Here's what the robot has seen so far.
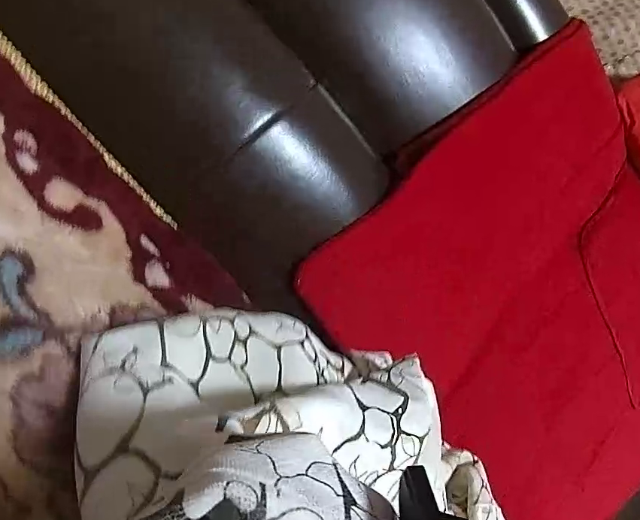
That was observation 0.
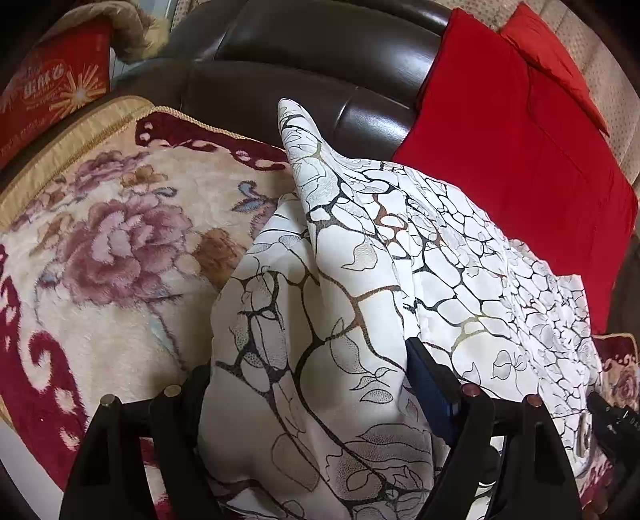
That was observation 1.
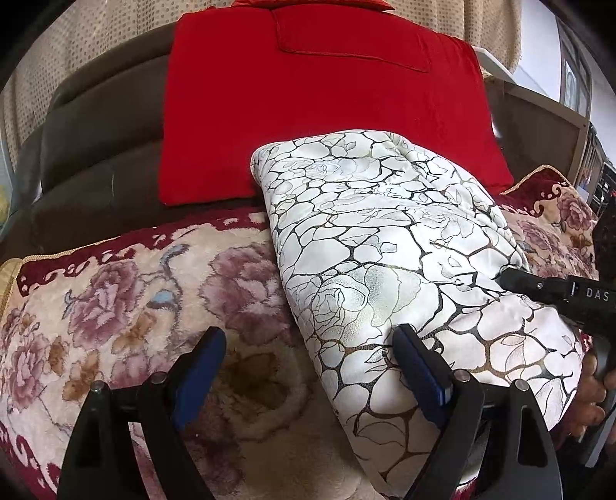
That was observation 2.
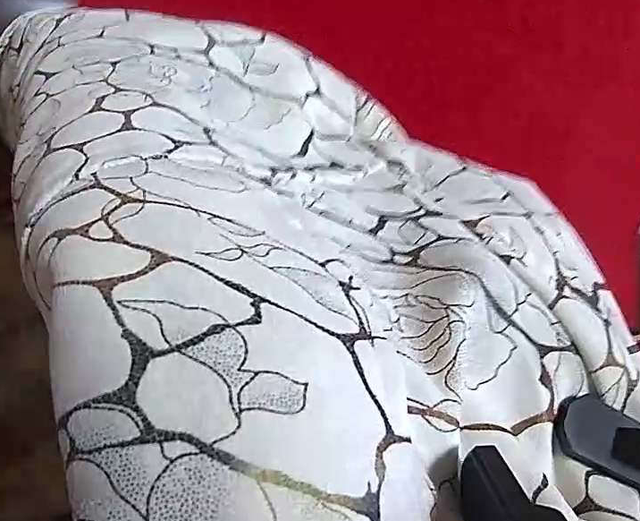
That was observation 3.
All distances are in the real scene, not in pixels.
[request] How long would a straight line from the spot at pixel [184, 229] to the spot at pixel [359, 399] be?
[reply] 6 centimetres
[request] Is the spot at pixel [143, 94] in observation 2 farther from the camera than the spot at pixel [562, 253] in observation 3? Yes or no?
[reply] yes
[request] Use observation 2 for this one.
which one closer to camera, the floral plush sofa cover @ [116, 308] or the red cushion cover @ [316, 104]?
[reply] the floral plush sofa cover
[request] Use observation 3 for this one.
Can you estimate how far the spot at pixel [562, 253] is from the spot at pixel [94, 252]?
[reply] 16 centimetres
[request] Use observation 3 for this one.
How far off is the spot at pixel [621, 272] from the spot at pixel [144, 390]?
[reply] 88 centimetres
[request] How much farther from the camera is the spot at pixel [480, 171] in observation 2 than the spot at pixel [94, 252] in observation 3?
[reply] 35 centimetres
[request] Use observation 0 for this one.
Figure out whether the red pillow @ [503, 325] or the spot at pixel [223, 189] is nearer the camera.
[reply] the spot at pixel [223, 189]
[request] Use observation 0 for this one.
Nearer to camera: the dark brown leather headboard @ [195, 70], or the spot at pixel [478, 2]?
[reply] the dark brown leather headboard @ [195, 70]
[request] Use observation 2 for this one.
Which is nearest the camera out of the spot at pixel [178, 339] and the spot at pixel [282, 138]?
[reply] the spot at pixel [178, 339]
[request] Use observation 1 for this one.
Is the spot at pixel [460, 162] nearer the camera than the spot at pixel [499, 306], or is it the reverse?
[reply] the spot at pixel [499, 306]
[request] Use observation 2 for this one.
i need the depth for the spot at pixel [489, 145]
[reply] 48 centimetres
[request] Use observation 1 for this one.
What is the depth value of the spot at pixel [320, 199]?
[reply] 13 centimetres
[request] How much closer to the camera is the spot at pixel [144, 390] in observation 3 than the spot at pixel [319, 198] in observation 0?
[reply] 27 centimetres
